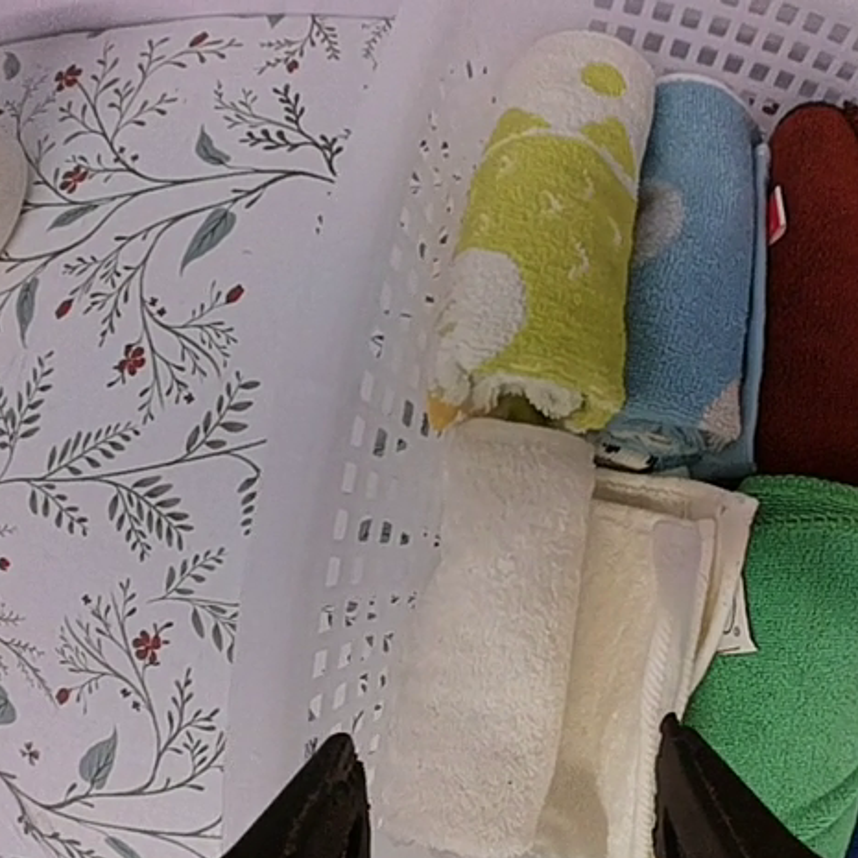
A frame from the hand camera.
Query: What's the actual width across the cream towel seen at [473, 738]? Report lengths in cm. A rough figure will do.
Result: 4
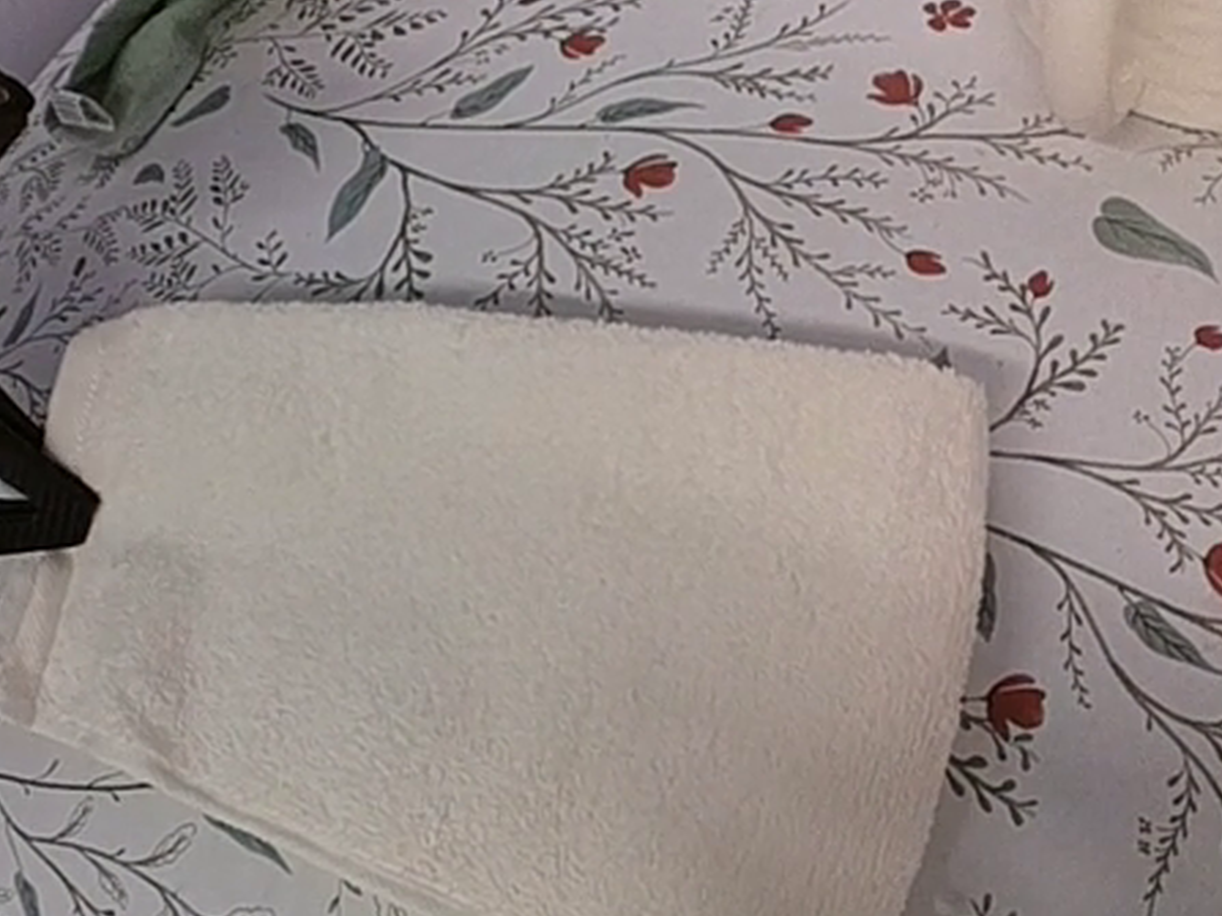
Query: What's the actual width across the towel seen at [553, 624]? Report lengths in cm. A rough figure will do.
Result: 12
